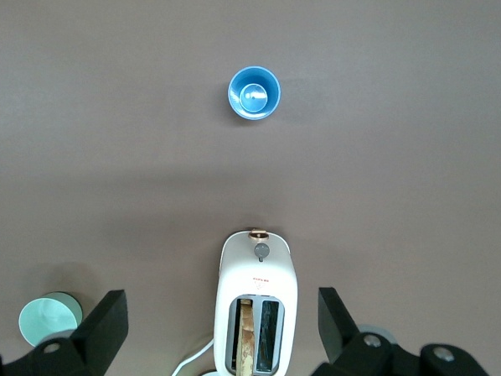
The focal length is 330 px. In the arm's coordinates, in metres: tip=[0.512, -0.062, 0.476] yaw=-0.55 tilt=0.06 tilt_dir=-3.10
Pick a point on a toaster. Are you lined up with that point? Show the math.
Toaster: pixel (257, 309)
Spot straight below the gripper: (247, 170)
Gap right in the picture ≈ 0.018 m
Gap up in the picture ≈ -0.205 m
Picture right, in the arm's axes = (cos(yaw), sin(yaw)) = (cos(-0.55), sin(-0.55)) = (0.853, -0.523)
Picture up, in the arm's axes = (-sin(yaw), cos(yaw)) = (0.523, 0.853)
Move = gap right × picture right + gap up × picture up = 0.018 × (0.853, -0.523) + (-0.205) × (0.523, 0.853) = (-0.092, -0.184) m
New position = tip + move = (0.512, -0.062) + (-0.092, -0.184) = (0.420, -0.246) m
Length of the move = √((-0.092)² + (-0.184)²) = 0.206 m
Lined up (within 0.02 m)? 0.206 ≥ 0.02, so no
